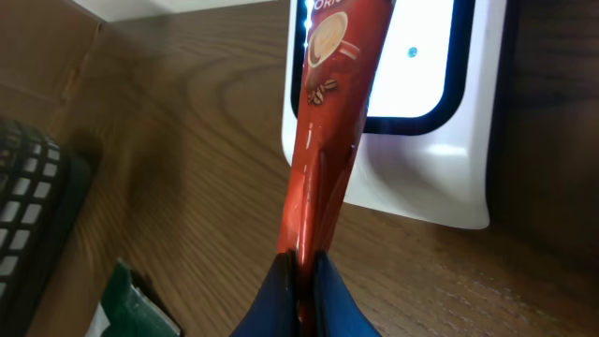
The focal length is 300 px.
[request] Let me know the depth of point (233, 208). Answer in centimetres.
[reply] roughly 24.5 cm
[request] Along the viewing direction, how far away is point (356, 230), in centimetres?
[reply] roughly 17.6 cm
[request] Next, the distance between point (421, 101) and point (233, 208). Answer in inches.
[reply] roughly 7.0 in
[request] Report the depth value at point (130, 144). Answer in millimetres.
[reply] roughly 403 mm
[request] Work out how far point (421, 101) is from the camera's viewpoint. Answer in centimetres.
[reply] roughly 10.3 cm
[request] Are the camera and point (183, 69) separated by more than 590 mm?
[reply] no
